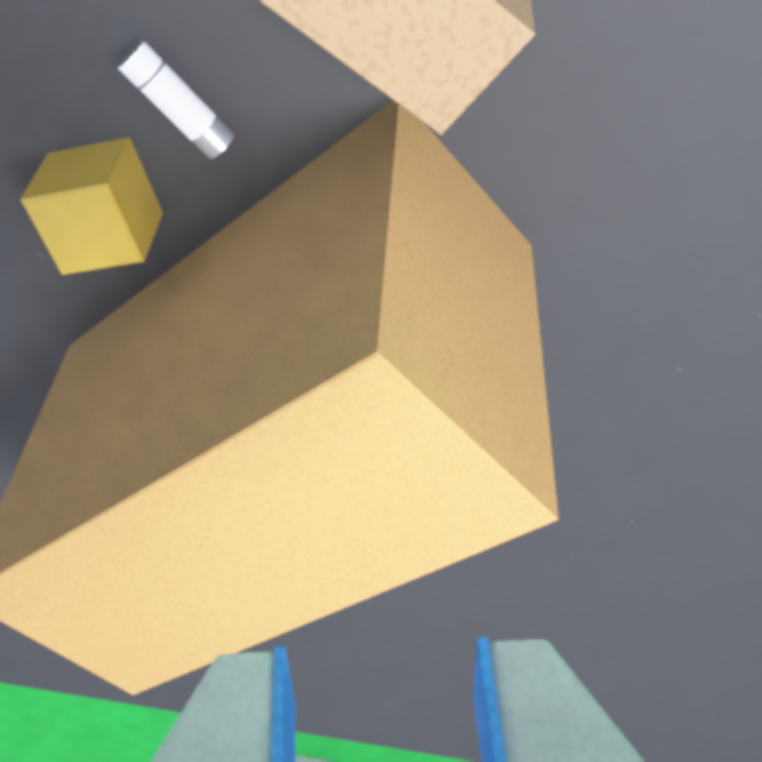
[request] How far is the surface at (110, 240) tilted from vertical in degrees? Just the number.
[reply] 90
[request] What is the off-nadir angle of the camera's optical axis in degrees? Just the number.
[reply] 44
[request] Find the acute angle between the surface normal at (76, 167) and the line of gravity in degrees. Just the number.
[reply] 90
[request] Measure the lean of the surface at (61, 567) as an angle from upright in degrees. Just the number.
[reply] 90
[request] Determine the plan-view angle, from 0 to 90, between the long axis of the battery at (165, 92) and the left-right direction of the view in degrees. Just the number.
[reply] 52
